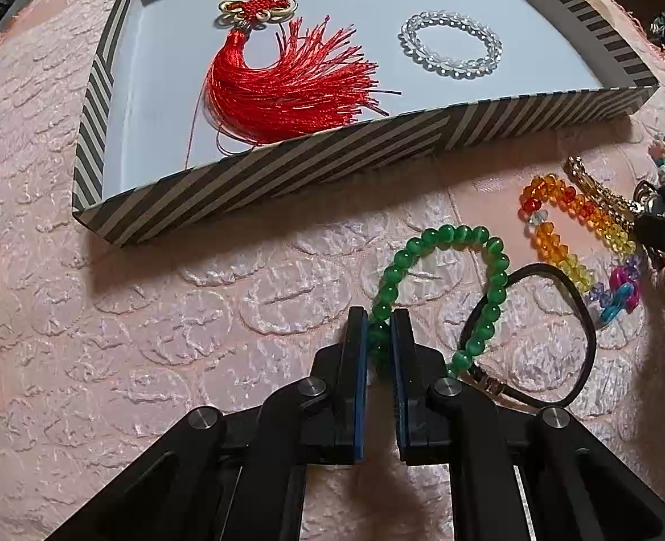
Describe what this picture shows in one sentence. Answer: A black two-jawed gripper is positioned at a green beaded bracelet on a pale pink textured cloth, with a black cord band, a multicoloured beaded strand and a box holding a red tassel and a clear bracelet nearby.
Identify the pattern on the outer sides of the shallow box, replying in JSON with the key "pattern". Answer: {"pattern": "diagonal stripes"}
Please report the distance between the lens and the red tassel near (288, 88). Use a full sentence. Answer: The z-distance from the camera to the red tassel near (288, 88) is 15.5 centimetres.
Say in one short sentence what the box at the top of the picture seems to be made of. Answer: It seems to be made of cardboard.
